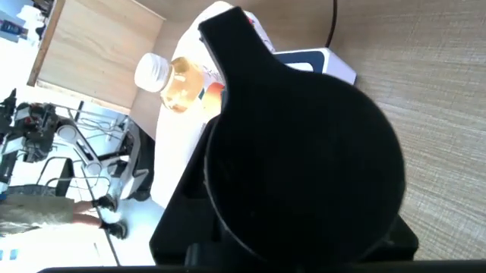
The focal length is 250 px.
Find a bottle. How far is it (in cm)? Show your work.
Pixel: (179, 79)
Opposite edges: (168, 108), (191, 62)
Apparent size = √((191 − 168)² + (108 − 62)²) = 51 px
Physical size ≈ 6.1 cm
Distance from the camera = focal length × physical size / apparent size = 250 × 6.1 / 51 = 29.9 cm
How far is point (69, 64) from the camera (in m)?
0.679
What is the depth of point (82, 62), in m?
0.696
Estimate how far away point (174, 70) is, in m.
0.282
